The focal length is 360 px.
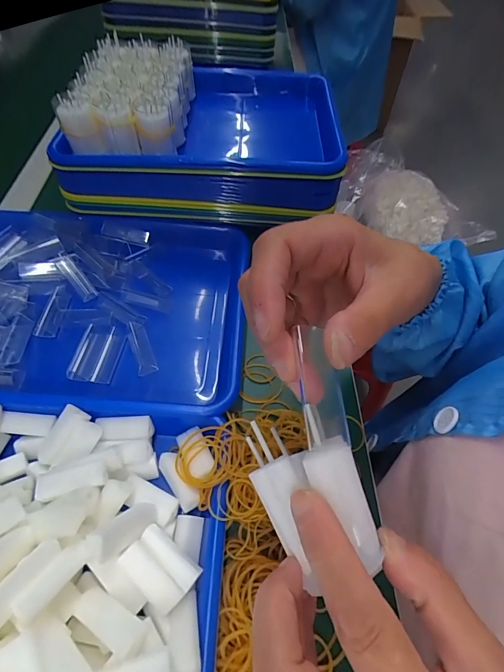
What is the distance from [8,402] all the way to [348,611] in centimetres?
29.3

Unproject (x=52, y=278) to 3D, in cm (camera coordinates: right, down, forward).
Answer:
(-21.3, -6.1, 38.3)

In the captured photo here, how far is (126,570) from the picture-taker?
226mm

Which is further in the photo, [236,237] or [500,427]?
[236,237]

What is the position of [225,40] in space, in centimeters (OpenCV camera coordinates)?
(-5.4, -59.2, 72.0)

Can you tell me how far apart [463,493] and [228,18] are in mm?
876

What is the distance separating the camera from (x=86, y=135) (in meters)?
0.394

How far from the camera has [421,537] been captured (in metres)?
0.236

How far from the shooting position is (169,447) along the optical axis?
0.307 meters

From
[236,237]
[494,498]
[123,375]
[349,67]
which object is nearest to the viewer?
[494,498]

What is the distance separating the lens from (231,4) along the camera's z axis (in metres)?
0.689

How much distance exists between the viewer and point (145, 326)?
364 millimetres

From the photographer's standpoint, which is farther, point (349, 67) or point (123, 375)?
point (349, 67)

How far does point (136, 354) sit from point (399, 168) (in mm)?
1656

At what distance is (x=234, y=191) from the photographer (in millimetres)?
408

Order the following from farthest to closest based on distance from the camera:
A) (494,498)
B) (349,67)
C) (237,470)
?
(349,67) → (237,470) → (494,498)

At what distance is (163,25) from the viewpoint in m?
0.713

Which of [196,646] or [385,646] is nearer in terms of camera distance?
[385,646]

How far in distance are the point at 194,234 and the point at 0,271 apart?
0.693 ft

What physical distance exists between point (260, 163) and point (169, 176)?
0.101 meters

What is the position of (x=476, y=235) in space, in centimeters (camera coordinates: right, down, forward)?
(88.2, -39.5, 141.6)

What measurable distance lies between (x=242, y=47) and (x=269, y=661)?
91.5 centimetres

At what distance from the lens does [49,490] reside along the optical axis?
243 mm
